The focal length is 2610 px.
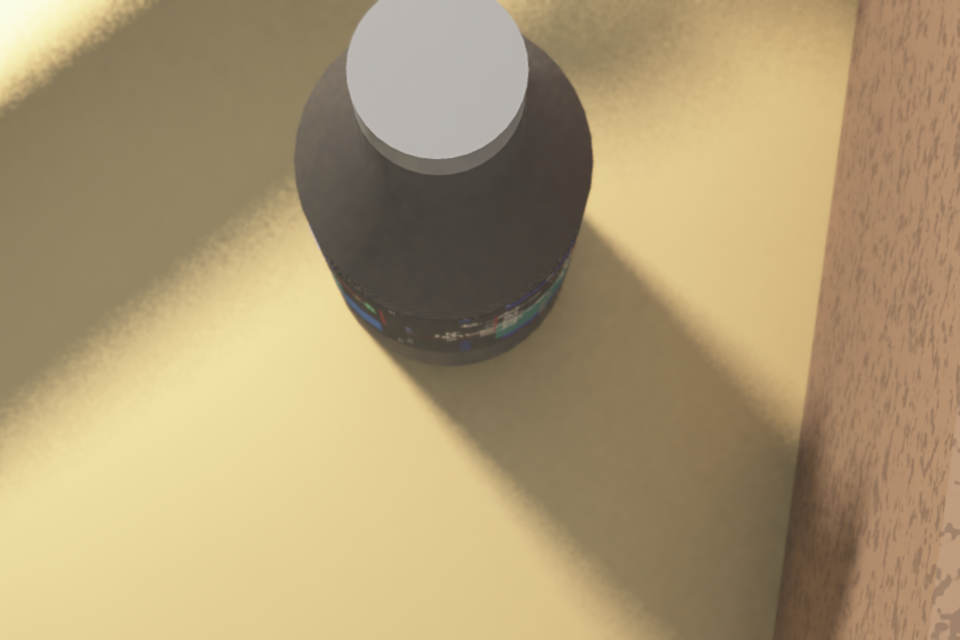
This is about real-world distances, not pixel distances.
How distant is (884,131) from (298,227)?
15.9 cm

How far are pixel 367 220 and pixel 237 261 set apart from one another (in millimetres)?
168

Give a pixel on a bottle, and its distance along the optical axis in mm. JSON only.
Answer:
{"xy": [445, 178], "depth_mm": 452}

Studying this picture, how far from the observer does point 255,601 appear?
650 millimetres

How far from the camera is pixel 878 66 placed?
1.987ft

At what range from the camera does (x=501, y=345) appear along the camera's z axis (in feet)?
2.068

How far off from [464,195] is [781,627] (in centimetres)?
20.6

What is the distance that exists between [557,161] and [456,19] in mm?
75

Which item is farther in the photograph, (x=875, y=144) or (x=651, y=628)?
(x=651, y=628)

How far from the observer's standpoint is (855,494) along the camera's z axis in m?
0.541

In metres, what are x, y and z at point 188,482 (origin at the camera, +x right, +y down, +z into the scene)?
(-0.073, 0.041, 0.653)

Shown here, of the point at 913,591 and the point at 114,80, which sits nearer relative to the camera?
the point at 913,591

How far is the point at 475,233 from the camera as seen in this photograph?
491 millimetres

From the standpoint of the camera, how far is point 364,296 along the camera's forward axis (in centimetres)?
54.2

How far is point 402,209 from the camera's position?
1.588 ft

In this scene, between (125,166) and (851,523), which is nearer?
(851,523)

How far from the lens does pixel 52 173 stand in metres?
0.661

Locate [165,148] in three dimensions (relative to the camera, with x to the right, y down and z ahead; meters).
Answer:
(-0.080, -0.043, 0.662)
